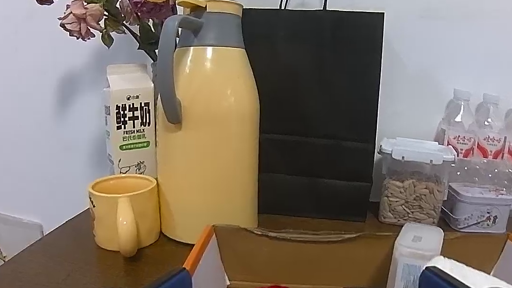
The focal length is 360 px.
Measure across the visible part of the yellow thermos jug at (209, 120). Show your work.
True size ≈ 13.2 cm
Edge pixels: (156, 120), (259, 120)
Size in pixels = 259 - 156 = 103 px
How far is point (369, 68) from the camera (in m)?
0.50
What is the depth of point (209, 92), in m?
0.40
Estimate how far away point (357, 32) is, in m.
0.49
